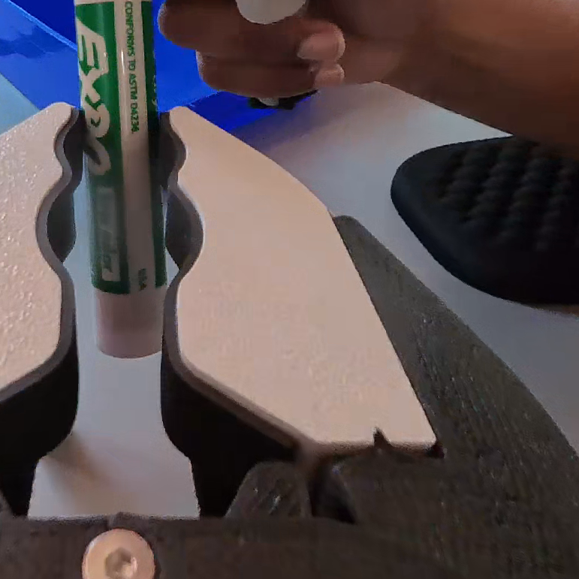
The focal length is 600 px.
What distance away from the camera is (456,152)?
41.1 cm

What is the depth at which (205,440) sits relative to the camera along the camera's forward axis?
0.08 meters

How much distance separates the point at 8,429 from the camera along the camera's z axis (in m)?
0.07

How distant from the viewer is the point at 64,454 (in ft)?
0.86

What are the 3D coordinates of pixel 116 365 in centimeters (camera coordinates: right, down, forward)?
(-8.6, 3.6, 29.6)

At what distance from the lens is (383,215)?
0.39m

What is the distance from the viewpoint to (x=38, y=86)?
0.43 metres

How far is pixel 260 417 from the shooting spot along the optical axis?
72mm

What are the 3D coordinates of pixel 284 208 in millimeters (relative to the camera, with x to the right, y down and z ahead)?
(-1, -13, 100)

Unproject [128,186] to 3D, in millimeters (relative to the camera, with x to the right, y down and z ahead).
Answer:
(-35, -22, 127)

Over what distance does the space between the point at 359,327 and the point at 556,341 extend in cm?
27.6

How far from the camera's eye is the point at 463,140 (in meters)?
0.42

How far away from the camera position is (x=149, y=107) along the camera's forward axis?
0.406 feet
